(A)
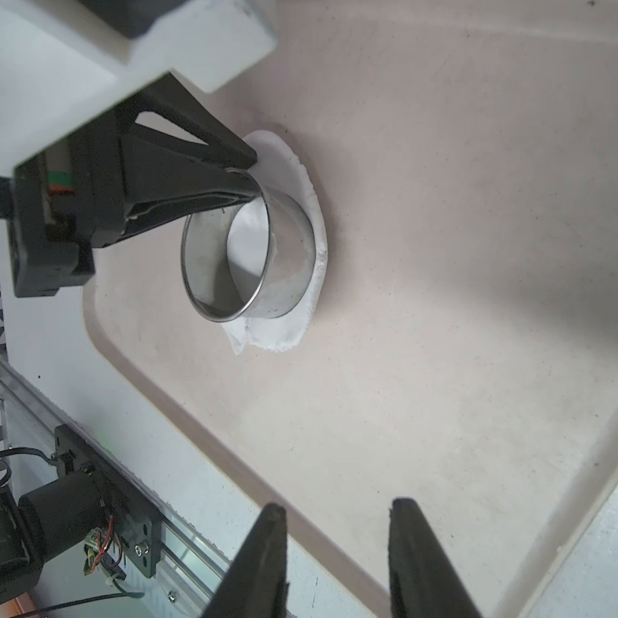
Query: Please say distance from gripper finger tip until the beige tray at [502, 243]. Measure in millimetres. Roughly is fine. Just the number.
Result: 113
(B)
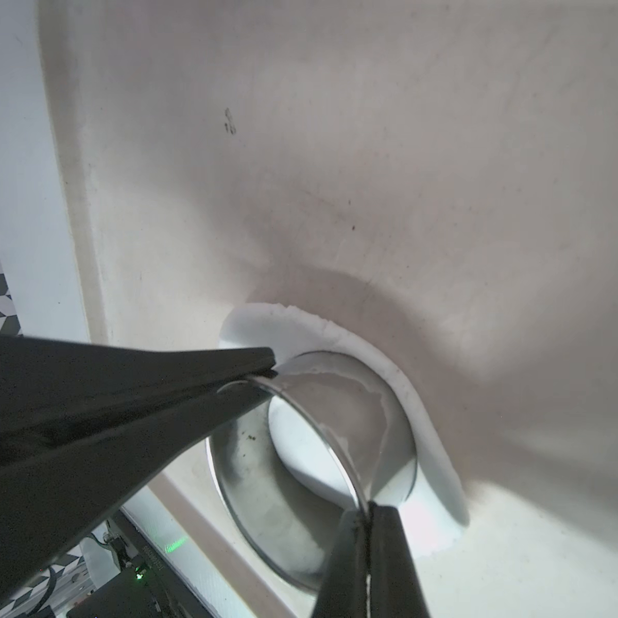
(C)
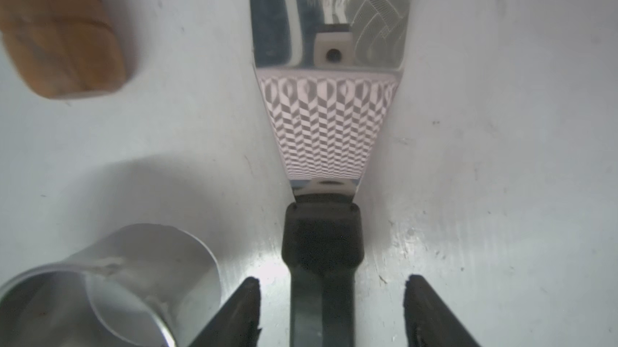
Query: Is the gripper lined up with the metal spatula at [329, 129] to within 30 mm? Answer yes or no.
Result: no
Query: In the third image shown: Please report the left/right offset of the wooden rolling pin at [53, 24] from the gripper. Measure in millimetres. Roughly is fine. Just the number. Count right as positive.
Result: -85
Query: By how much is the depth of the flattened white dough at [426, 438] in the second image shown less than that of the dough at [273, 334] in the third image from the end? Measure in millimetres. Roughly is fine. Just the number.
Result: 96
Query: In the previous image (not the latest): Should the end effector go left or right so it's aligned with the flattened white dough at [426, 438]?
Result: right
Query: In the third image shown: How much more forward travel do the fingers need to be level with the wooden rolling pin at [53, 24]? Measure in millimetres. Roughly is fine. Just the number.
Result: 21
